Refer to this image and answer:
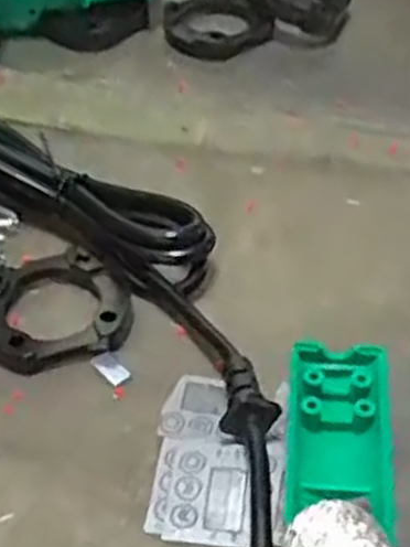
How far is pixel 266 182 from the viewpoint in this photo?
1.333 ft

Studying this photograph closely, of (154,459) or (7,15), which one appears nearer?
(154,459)

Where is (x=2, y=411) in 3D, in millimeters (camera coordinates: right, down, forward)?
(-73, 50, 314)

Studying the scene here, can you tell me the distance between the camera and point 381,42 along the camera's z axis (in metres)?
0.51

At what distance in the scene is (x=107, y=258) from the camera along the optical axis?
35.9 centimetres

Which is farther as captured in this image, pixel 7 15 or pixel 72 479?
pixel 7 15

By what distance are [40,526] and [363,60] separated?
1.033 feet

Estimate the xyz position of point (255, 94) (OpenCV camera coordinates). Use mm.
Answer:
(25, -87, 456)

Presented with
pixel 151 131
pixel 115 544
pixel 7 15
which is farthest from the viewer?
pixel 7 15

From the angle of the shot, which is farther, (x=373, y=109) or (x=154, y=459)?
(x=373, y=109)

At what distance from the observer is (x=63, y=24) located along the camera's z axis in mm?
489

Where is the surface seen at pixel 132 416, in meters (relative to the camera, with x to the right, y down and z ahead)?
(-0.026, 0.051, 0.312)

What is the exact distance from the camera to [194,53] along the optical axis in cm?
48.4

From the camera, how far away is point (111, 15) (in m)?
0.50

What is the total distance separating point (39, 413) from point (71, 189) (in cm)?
9.7

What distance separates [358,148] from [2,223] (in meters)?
0.17

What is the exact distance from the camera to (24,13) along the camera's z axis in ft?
1.58

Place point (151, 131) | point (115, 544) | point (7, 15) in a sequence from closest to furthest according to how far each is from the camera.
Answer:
point (115, 544) < point (151, 131) < point (7, 15)

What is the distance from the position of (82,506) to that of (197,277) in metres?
0.11

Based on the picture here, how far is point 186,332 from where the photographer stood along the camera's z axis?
0.34 meters

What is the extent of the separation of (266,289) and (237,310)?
0.02m

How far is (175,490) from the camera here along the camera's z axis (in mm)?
287

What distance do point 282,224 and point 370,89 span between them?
4.56 inches
